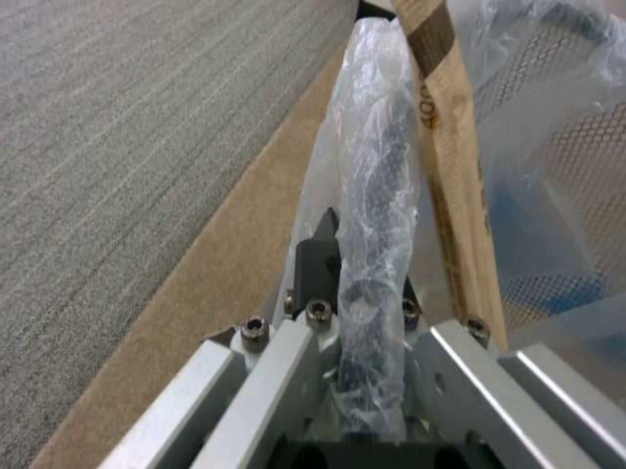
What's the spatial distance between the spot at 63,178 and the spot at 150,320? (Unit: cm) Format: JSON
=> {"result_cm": 27.9}
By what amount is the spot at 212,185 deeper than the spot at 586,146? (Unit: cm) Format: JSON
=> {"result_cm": 42.0}
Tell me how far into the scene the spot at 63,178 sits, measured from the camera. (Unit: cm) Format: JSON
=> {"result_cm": 53.5}
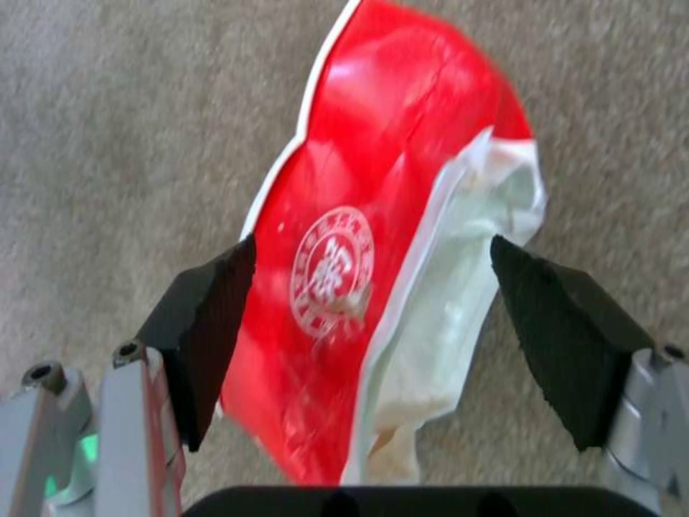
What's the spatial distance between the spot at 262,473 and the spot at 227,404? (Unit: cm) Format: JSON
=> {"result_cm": 3.3}
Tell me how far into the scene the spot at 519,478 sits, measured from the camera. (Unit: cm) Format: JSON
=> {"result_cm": 13.3}
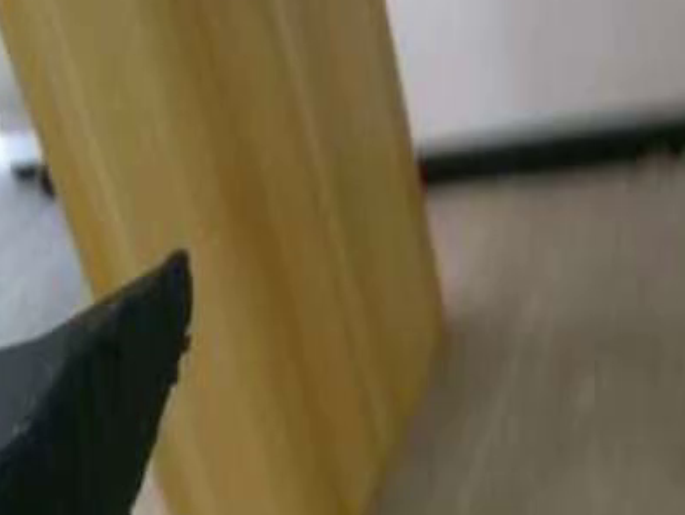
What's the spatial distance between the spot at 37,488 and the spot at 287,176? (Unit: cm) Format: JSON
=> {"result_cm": 53.5}
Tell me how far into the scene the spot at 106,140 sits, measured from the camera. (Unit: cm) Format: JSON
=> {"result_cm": 45.8}
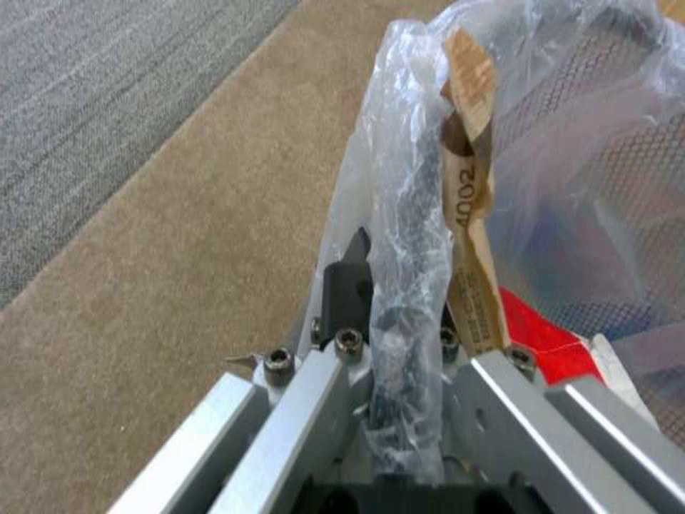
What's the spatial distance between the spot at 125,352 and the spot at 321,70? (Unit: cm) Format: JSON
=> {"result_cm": 44.9}
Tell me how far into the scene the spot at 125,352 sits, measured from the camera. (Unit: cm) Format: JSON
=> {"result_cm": 35.0}
